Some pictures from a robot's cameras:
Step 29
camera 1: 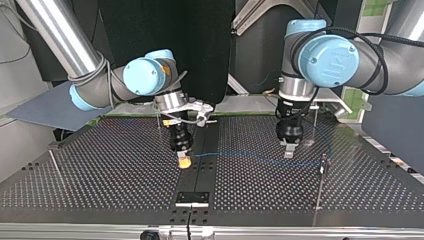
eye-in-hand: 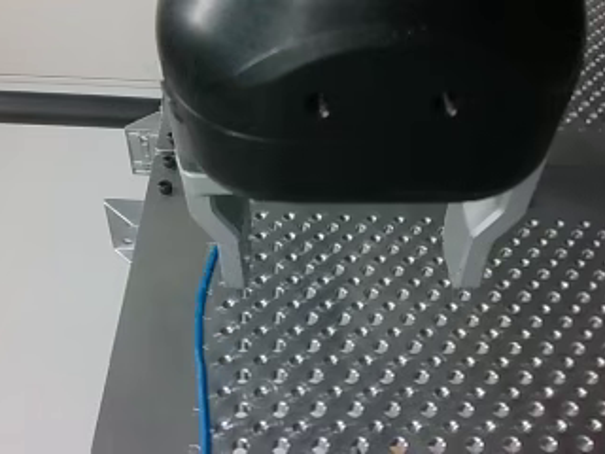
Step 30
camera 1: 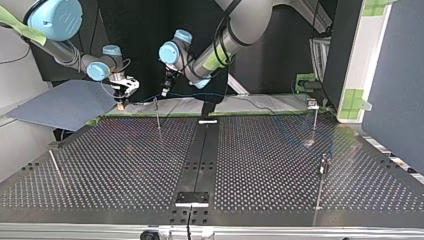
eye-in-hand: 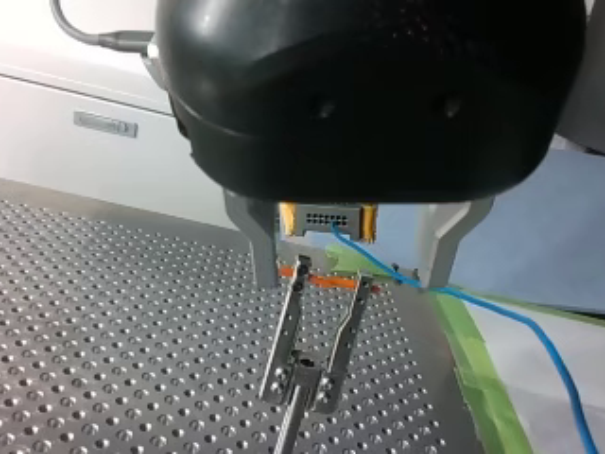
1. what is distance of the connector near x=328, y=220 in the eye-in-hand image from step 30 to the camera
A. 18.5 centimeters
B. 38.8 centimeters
B.
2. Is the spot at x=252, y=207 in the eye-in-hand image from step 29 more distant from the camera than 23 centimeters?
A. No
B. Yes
B.
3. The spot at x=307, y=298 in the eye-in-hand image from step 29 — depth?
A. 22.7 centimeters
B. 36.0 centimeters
B.
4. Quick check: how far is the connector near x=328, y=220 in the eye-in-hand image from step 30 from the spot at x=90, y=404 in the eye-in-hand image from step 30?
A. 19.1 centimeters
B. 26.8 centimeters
A.
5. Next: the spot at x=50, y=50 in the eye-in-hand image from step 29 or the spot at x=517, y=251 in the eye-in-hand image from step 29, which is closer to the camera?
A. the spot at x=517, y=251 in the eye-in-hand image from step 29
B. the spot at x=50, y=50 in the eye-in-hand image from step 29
A.
